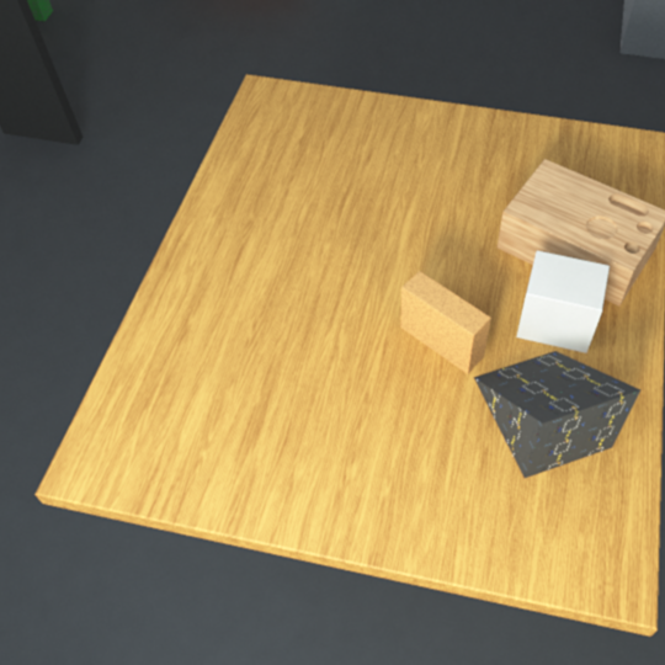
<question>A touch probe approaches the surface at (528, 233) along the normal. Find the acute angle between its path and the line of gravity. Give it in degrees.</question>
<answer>~90°</answer>
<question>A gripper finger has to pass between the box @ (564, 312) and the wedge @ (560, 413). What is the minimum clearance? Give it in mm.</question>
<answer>~7 mm</answer>
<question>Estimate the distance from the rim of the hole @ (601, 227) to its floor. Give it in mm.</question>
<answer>~5 mm</answer>
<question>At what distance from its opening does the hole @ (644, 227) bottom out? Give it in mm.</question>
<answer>~8 mm</answer>
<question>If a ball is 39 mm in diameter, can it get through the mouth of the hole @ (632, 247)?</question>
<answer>no</answer>
